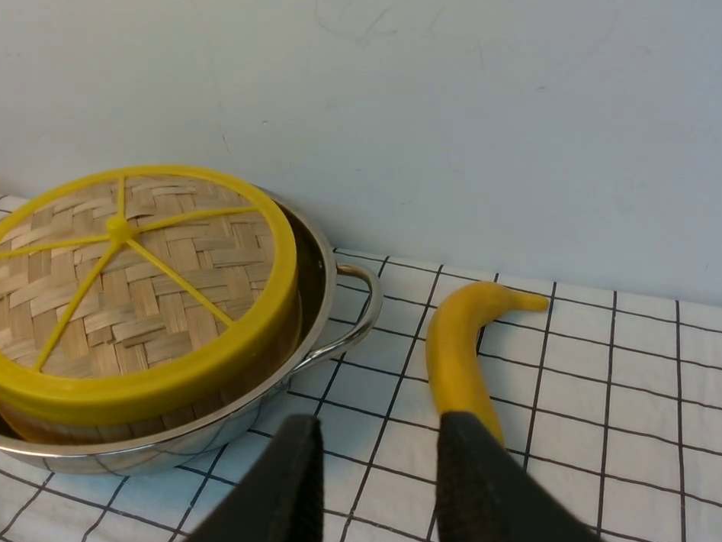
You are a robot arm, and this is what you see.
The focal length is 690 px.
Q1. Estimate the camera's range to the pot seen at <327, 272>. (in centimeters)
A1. 48.1

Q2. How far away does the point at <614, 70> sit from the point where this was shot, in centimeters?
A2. 47.1

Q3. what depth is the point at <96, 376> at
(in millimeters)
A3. 393

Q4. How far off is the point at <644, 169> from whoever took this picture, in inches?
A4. 20.0

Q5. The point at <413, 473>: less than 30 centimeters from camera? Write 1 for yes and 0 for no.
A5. 0

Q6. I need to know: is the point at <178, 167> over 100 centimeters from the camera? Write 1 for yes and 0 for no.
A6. 0

